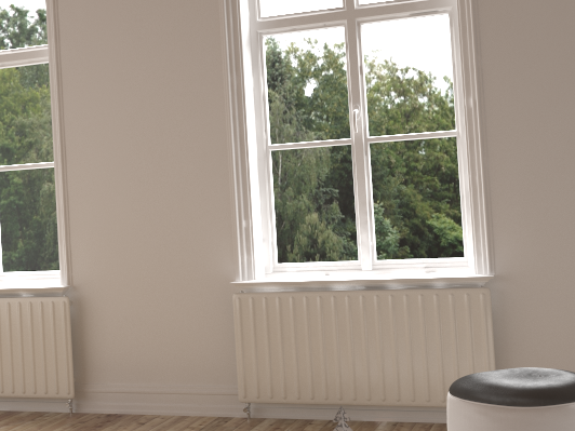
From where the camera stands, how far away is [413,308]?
14.5ft

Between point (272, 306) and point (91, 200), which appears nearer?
point (272, 306)

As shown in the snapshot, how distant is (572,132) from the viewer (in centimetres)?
427

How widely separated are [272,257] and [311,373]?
2.12 ft

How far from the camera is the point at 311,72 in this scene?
190 inches

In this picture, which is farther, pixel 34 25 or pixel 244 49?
pixel 34 25

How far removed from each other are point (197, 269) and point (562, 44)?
2028 millimetres

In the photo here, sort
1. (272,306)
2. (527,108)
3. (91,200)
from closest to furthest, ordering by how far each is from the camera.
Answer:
1. (527,108)
2. (272,306)
3. (91,200)

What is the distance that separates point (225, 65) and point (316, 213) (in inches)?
34.2

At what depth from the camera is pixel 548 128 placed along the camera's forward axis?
4.30 meters

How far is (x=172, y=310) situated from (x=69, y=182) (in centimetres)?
88

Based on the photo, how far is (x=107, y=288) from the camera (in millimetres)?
4976

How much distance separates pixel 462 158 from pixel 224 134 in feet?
3.79

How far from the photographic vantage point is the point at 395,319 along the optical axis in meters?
4.45

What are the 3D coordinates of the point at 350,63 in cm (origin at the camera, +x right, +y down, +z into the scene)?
(31, -75, 473)

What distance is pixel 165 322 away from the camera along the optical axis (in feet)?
16.0

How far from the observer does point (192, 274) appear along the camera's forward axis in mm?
4830

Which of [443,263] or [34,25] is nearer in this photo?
[443,263]

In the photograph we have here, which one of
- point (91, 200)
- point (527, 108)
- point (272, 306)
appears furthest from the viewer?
point (91, 200)

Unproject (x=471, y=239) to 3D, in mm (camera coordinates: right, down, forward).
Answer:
(863, 109, 4586)

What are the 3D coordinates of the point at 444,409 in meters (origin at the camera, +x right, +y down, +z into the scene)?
(0.71, 0.88, 4.47)

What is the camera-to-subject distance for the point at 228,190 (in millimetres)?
4755

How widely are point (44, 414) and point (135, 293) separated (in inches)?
32.3
